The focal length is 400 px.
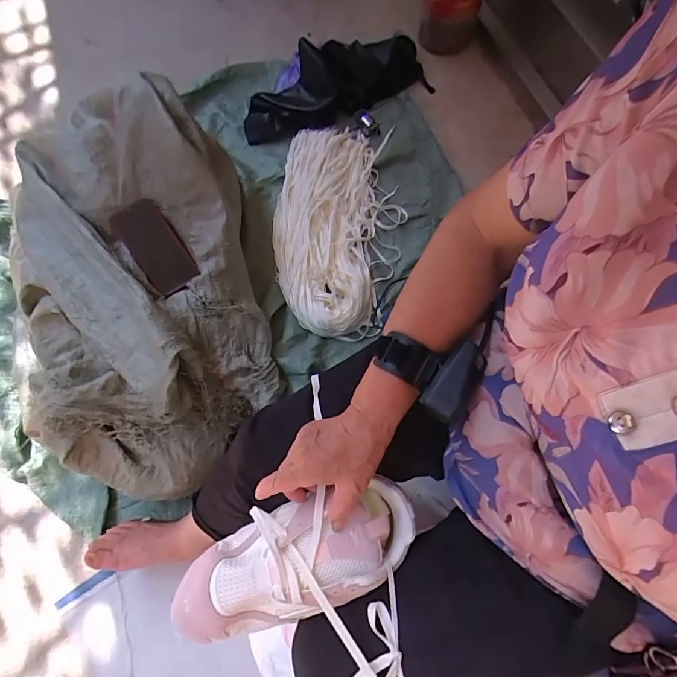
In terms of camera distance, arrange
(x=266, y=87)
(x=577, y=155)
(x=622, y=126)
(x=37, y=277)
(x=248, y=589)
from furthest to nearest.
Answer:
(x=266, y=87)
(x=37, y=277)
(x=248, y=589)
(x=577, y=155)
(x=622, y=126)

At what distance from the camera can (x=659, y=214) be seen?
20.1cm

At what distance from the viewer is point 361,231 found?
91.9cm

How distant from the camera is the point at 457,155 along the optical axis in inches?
41.25

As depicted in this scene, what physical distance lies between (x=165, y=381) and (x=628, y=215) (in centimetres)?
58.4

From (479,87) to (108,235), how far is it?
37.30 inches

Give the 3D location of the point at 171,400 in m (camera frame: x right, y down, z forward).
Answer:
(-0.253, 0.095, 0.611)

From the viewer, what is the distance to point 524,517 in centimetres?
32.5

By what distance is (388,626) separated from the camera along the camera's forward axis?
36.6 cm

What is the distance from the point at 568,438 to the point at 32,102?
1601mm

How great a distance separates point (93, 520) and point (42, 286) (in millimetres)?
426

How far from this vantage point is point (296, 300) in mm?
858

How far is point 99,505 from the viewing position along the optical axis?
0.745 metres

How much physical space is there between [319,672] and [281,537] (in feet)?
0.411

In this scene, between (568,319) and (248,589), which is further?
(248,589)

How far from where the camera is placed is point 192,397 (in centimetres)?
67.4

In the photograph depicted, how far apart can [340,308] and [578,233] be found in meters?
0.603

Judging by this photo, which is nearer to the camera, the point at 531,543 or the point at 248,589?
the point at 531,543

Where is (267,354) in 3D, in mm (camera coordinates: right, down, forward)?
(-134, 30, 765)

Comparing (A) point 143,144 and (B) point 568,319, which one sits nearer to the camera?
(B) point 568,319

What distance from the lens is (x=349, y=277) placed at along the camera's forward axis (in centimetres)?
84.6

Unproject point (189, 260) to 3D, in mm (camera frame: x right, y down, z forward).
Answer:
(-282, -146, 762)

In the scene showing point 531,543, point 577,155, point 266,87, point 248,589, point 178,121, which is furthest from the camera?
point 266,87
